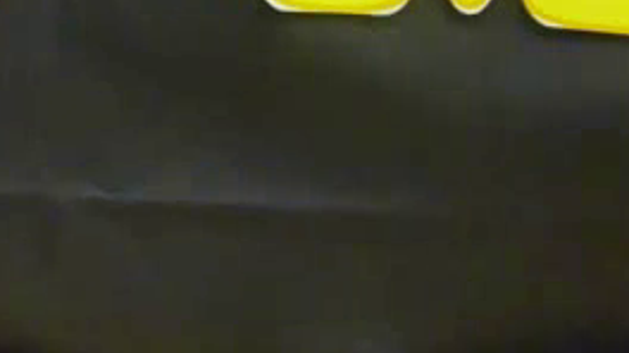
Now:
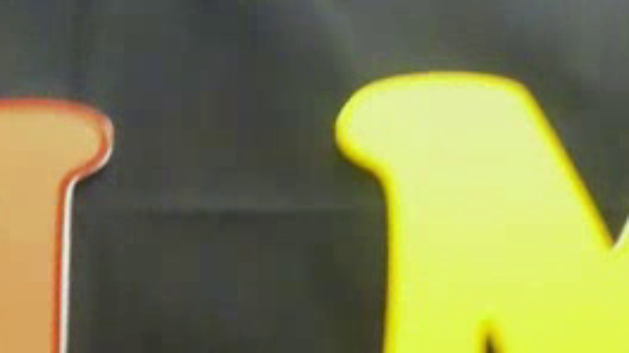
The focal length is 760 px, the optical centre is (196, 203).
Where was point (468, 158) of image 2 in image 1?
out of view
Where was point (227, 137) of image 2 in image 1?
out of view
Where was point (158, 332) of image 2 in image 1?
out of view
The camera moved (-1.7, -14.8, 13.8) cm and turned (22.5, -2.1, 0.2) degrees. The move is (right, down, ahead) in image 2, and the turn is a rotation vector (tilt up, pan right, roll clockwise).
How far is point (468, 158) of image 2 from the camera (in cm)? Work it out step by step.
In image 1: out of view, so can't triangulate
Depth ≈ 44.8 cm
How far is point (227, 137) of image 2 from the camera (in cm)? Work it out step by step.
In image 1: out of view, so can't triangulate
Depth ≈ 47.7 cm
